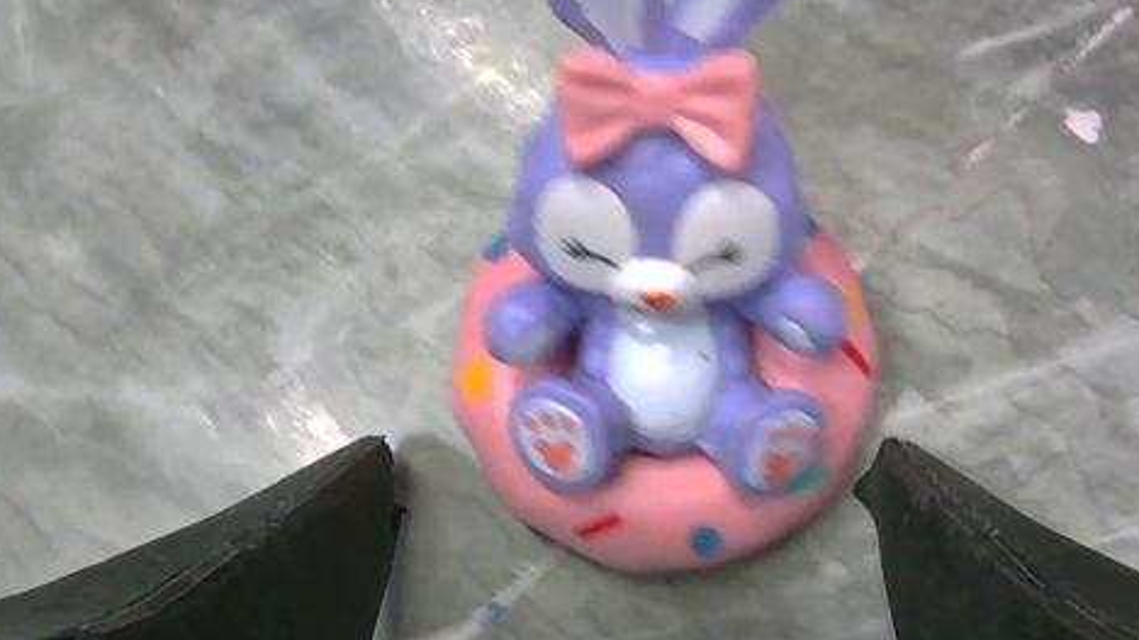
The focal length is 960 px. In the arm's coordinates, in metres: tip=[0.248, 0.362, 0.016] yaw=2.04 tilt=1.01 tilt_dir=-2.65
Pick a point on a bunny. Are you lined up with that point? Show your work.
Bunny: pixel (660, 227)
Where the gripper would land if lowered vertically: (631, 464)
Error right in the image ≈ 0.006 m
Error up in the image ≈ 0.026 m
Image right, in the arm's axes = (cos(yaw), sin(yaw)) = (cos(2.04), sin(2.04)) = (-0.452, 0.892)
Image up, in the arm's axes = (-sin(yaw), cos(yaw)) = (-0.892, -0.452)
Move = error right × image right + error up × image up = 0.006 × (-0.452, 0.892) + 0.026 × (-0.892, -0.452) = (-0.026, -0.006) m
Goal = tip + move = (0.248, 0.362) + (-0.026, -0.006) = (0.222, 0.356) m
Distance to move = √((-0.026)² + (-0.006)²) = 0.027 m
Lined up (within 0.02 m)? 0.027 ≥ 0.02, so no
